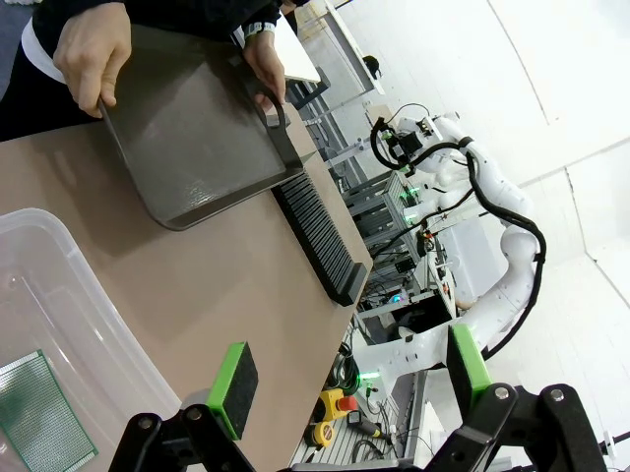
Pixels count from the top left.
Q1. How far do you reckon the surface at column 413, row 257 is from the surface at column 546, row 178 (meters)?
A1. Around 2.447 m.

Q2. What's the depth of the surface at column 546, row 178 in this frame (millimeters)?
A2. Around 3637 mm.

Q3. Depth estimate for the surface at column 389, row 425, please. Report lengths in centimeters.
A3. Around 112.2 cm.

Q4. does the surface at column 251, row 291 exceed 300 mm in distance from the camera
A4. Yes.

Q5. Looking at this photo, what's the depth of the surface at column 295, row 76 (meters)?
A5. Around 1.231 m.

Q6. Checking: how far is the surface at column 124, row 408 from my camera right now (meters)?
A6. Around 0.313 m.

